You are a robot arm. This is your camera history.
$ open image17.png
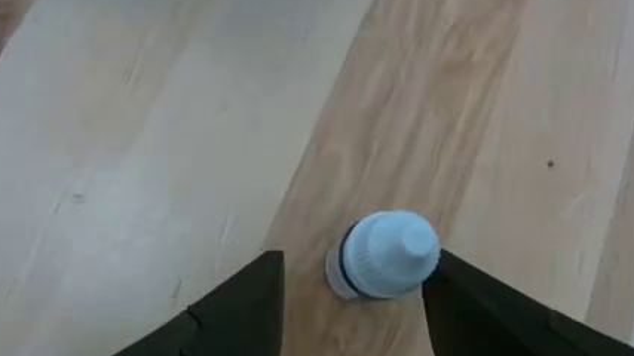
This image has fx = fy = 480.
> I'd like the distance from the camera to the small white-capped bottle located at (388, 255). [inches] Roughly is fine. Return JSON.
{"estimate_in": 4}
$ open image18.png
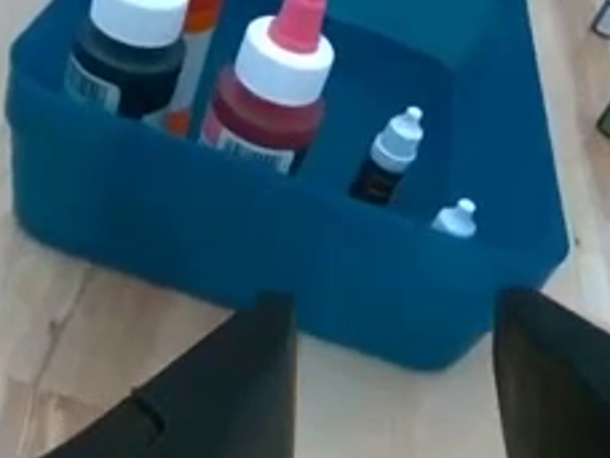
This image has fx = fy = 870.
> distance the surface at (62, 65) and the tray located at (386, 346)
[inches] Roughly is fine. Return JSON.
{"estimate_in": 6}
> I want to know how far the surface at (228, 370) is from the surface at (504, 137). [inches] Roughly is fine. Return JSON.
{"estimate_in": 12}
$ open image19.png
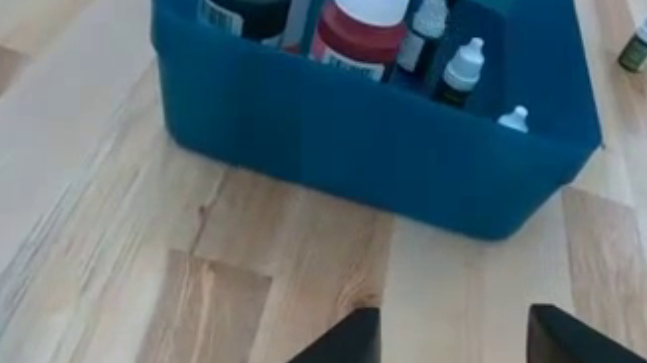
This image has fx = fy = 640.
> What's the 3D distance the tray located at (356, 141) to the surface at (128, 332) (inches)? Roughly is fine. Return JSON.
{"estimate_in": 4}
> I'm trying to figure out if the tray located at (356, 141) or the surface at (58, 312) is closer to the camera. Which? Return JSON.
{"estimate": "surface at (58, 312)"}
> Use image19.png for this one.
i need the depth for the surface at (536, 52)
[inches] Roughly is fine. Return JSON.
{"estimate_in": 14}
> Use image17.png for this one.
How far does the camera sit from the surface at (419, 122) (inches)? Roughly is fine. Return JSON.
{"estimate_in": 6}
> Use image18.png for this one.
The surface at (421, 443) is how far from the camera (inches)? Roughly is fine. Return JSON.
{"estimate_in": 12}
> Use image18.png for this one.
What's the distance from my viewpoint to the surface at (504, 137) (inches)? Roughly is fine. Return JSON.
{"estimate_in": 15}
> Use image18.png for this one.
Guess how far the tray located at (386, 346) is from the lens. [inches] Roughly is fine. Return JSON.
{"estimate_in": 12}
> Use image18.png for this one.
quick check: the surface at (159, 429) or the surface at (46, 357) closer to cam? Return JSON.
{"estimate": "surface at (159, 429)"}
